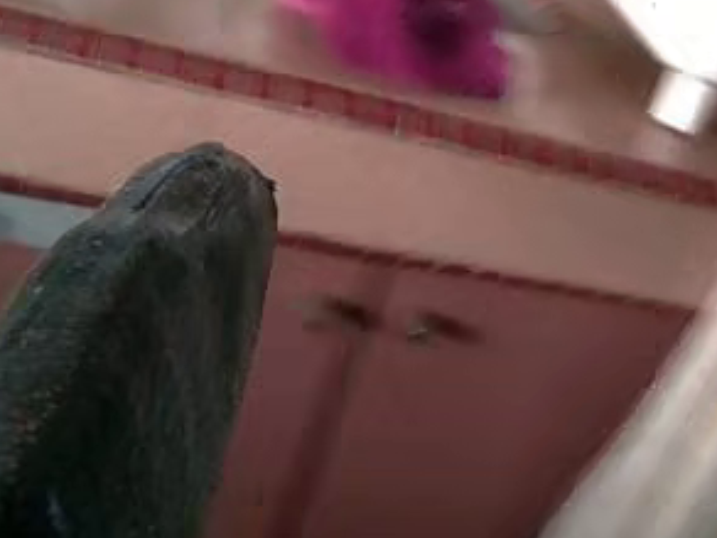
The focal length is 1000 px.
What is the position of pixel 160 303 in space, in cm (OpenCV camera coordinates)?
(-1.5, 0.2, 7.7)

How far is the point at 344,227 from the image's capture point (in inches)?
19.61

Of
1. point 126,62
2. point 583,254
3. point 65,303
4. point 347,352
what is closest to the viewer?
point 65,303

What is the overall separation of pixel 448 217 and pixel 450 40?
91 mm

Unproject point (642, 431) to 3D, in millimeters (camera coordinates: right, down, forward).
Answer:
(167, 96, 579)

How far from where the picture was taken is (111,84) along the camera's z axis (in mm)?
444

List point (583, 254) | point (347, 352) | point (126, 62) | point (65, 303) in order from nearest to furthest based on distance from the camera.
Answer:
point (65, 303) → point (126, 62) → point (583, 254) → point (347, 352)

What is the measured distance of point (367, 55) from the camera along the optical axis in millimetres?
482

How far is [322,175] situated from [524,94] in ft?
0.434

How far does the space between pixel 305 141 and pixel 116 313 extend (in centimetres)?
40.1

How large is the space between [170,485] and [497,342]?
1.784 feet

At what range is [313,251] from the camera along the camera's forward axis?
22.23 inches

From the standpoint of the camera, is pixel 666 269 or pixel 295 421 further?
pixel 295 421

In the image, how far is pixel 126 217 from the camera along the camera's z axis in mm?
82

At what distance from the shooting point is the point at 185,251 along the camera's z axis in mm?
81

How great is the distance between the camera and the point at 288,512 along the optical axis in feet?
2.266

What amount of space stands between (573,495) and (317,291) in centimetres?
25.7

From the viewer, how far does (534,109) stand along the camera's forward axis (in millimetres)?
523

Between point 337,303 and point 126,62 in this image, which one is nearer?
point 126,62

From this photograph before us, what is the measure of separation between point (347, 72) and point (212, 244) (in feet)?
1.347

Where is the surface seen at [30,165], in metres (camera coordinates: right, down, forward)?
(-0.149, -0.049, 0.467)

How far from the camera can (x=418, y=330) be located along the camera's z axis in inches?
23.71

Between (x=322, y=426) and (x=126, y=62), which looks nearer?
(x=126, y=62)
